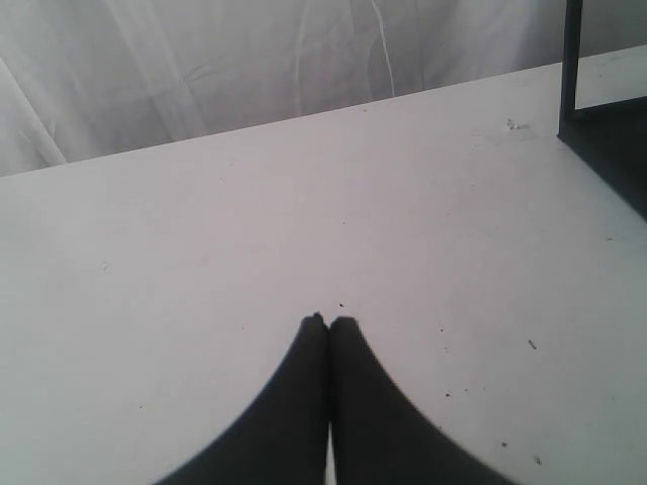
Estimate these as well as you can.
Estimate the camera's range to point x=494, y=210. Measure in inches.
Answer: ~18.3 in
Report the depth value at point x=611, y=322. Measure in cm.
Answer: ~33.7 cm
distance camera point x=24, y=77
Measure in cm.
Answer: ~82.4 cm
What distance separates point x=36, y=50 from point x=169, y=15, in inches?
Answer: ~9.0 in
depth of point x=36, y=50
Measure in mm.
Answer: ~803 mm
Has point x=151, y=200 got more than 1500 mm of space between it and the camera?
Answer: no
